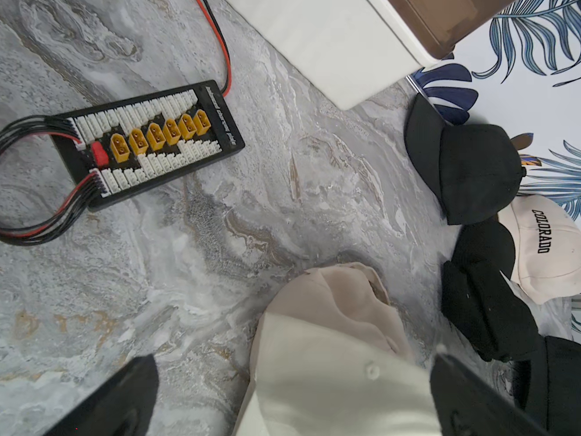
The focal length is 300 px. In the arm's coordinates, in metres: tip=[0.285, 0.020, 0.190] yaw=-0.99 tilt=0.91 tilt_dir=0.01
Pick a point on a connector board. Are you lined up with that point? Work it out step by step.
Connector board: pixel (154, 136)
Going straight down, the gripper lands at: (169, 323)
Error right in the image ≈ -0.030 m
Error up in the image ≈ 0.139 m
Image right, in the arm's axes = (cos(yaw), sin(yaw)) = (cos(-0.99), sin(-0.99)) = (0.549, -0.836)
Image up, in the arm's axes = (-sin(yaw), cos(yaw)) = (0.836, 0.549)
Move = error right × image right + error up × image up = -0.030 × (0.549, -0.836) + 0.139 × (0.836, 0.549) = (0.100, 0.101) m
New position = tip + move = (0.285, 0.020) + (0.100, 0.101) = (0.385, 0.121) m
Length of the move = √(0.100² + 0.101²) = 0.142 m
Lined up (within 0.02 m)? 0.142 ≥ 0.02, so no
